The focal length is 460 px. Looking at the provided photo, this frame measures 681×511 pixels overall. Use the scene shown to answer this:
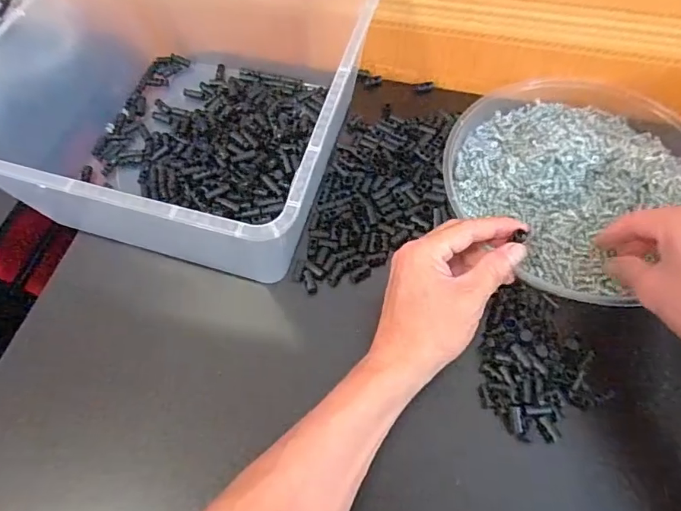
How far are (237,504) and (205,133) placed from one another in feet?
1.067

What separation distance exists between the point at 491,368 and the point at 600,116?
0.286 meters

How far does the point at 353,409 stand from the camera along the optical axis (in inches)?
11.87

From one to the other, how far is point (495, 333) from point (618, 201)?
16.9 centimetres

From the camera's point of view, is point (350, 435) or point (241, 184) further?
point (241, 184)

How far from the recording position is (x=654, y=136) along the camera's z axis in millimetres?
459

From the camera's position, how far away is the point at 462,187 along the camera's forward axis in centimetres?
43.3

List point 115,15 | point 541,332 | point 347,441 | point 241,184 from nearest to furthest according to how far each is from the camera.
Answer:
point 347,441
point 541,332
point 241,184
point 115,15

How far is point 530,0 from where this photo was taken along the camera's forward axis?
1.333 ft

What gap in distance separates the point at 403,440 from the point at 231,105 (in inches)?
15.55

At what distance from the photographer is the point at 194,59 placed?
0.531m

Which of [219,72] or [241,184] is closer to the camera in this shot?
[241,184]

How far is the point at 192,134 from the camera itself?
44.9 cm

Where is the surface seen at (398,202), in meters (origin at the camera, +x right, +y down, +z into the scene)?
(0.053, -0.051, 0.432)

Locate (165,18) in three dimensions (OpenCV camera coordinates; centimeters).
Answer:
(-20.0, -27.0, 48.9)

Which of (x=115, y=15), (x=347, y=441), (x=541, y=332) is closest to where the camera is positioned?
(x=347, y=441)

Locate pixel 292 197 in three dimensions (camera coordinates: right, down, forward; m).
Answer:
(-0.030, -0.036, 0.276)

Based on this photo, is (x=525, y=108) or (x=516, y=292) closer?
(x=516, y=292)

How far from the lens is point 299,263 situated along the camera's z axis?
1.327 feet

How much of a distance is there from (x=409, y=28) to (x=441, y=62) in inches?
2.05

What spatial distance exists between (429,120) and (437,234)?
0.648 ft

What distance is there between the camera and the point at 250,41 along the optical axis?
522 mm

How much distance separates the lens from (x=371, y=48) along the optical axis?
0.481m
